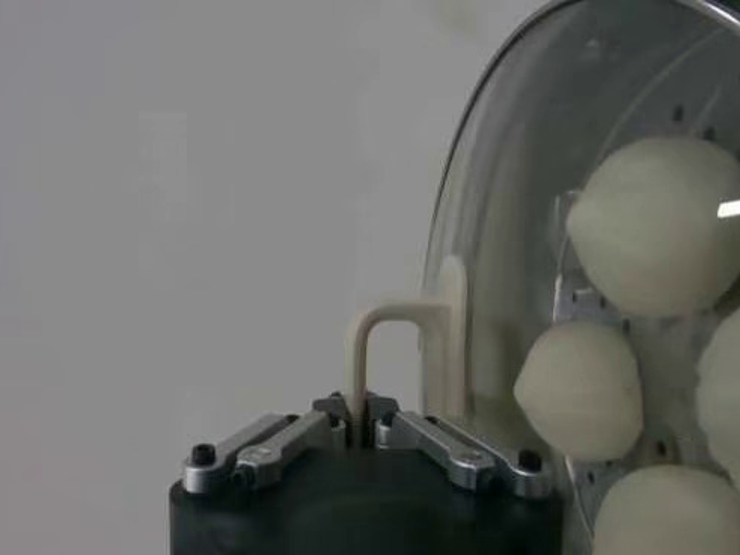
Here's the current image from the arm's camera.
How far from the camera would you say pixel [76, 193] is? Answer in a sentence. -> From the lens, pixel [76, 193] is about 20.2 inches away.
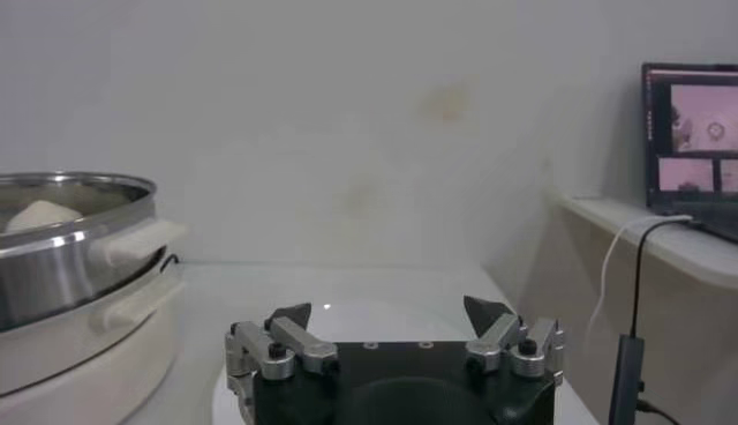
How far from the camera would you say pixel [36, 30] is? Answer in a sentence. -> From the lens, pixel [36, 30] is about 25.2 inches away.
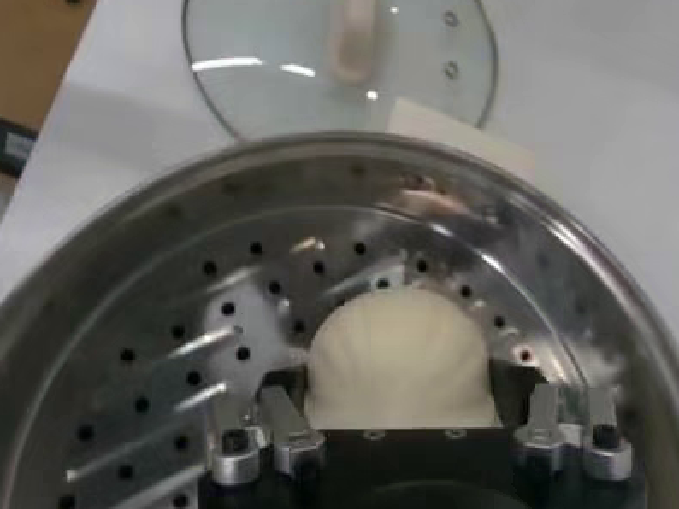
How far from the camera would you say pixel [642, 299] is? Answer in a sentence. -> From the lens, pixel [642, 299] is about 9.4 inches away.
